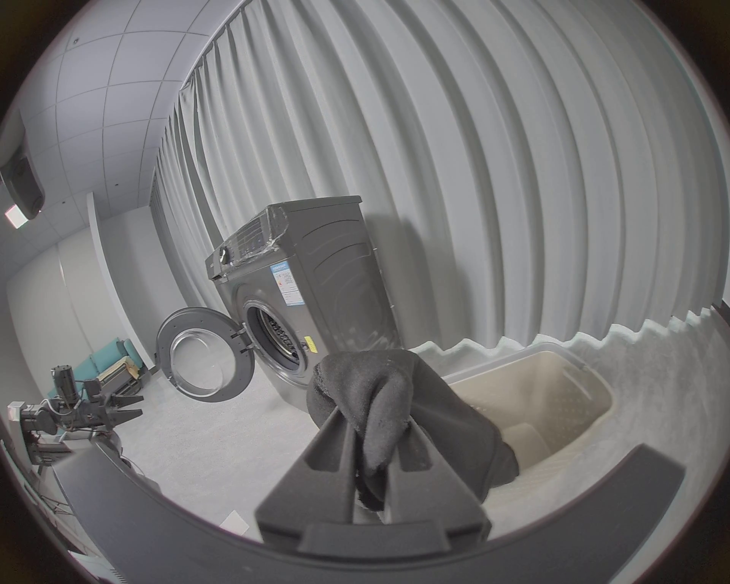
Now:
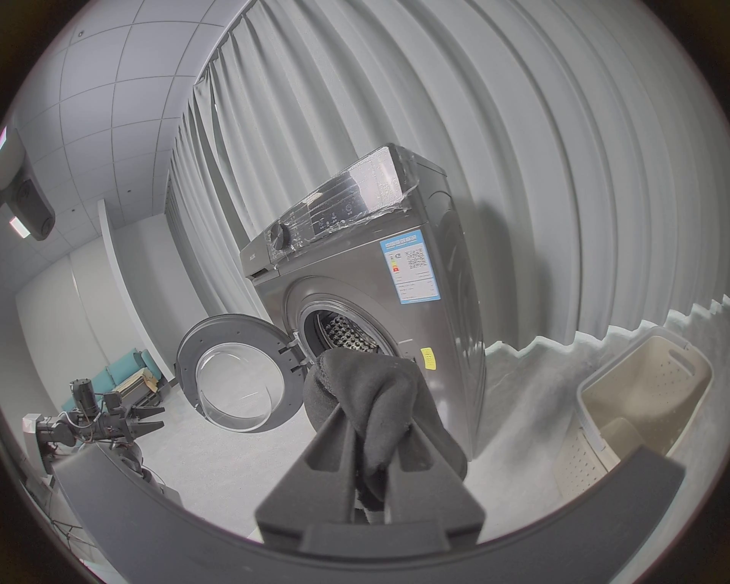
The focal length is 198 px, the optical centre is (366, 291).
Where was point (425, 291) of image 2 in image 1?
[296, 298]
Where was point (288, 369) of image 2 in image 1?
[238, 351]
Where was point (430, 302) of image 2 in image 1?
[301, 306]
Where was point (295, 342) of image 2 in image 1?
[244, 330]
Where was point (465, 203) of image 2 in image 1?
[390, 219]
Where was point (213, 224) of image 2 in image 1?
[192, 223]
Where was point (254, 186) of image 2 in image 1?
[227, 193]
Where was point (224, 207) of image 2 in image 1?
[202, 208]
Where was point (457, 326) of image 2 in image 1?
[327, 322]
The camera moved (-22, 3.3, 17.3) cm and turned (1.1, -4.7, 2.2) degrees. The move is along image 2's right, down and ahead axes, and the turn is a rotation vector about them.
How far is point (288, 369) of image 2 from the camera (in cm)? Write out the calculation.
Match in image 1: (238, 351)
Lens distortion: too large to triangulate
Depth ≈ 59.6 cm
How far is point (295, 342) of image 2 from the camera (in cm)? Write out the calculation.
Match in image 1: (244, 330)
Lens distortion: too large to triangulate
Depth ≈ 61.7 cm
